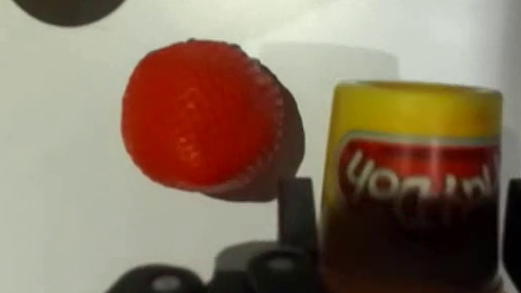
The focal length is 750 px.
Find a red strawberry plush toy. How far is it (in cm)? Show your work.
Position in the image: (203, 113)
Opposite edges: (123, 110), (282, 122)
Apparent span = √((282 - 123)² + (122 - 110)²) = 159 px
Physical span ≈ 4.3 cm
Depth = focal length × physical span / apparent span = 750 × 4.3 / 159 = 20.3 cm
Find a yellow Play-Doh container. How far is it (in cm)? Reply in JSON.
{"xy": [417, 127], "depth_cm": 14.8}
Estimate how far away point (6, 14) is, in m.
0.245
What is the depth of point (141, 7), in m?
0.237
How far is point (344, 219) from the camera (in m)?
0.154
